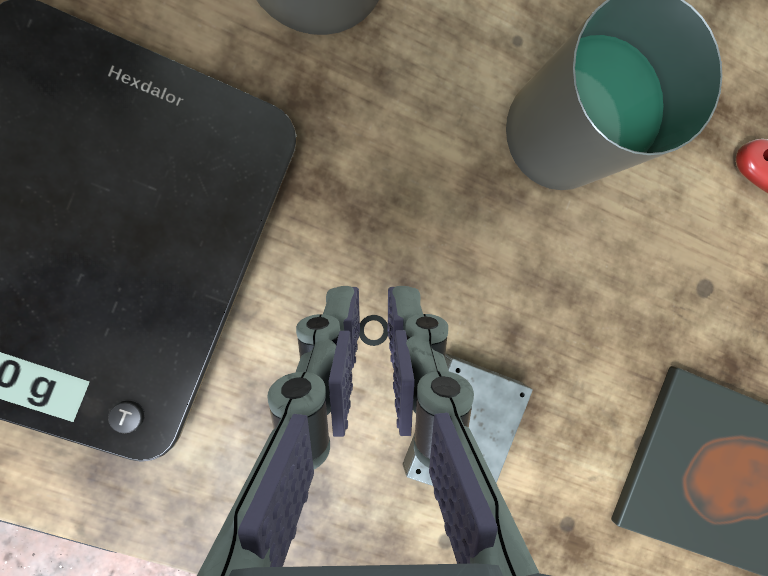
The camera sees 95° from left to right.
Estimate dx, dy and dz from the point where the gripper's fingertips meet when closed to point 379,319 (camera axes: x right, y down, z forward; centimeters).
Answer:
(0.2, -0.3, 2.0)

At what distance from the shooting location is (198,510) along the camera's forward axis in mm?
222

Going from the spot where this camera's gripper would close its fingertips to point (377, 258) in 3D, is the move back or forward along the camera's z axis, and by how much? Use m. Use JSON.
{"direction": "forward", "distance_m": 0.091}

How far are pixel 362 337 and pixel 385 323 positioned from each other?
0.48 inches

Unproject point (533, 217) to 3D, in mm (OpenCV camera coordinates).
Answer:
(102, -48, 241)

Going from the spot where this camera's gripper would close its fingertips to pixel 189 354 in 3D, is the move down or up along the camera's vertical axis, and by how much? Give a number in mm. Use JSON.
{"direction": "down", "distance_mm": 21}

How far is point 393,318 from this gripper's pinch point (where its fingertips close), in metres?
0.015

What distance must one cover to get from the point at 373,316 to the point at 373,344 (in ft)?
0.041

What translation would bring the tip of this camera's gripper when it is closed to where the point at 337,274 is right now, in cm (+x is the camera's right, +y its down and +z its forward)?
(-2.6, -2.6, 8.8)

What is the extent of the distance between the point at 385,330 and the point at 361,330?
11 mm

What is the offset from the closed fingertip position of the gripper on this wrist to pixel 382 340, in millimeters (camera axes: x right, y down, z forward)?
(4, 7, 20)

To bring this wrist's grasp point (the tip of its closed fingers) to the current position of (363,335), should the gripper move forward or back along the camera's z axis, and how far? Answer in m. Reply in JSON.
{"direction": "forward", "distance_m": 0.020}

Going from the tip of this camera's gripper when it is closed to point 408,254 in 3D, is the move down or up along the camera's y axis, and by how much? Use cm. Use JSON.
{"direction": "up", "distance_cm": 3.9}

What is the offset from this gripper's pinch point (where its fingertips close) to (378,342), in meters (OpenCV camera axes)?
(0.002, 0.007, 0.019)

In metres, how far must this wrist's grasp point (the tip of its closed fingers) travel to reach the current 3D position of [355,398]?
0.108

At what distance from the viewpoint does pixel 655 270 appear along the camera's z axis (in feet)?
0.827

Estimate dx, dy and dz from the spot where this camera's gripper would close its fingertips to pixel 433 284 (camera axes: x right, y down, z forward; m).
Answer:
(0.037, -0.019, 0.095)

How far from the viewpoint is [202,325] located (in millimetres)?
202

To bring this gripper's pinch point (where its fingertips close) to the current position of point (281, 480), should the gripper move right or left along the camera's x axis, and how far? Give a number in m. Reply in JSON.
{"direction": "left", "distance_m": 0.017}

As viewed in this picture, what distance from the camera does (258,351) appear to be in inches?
8.79
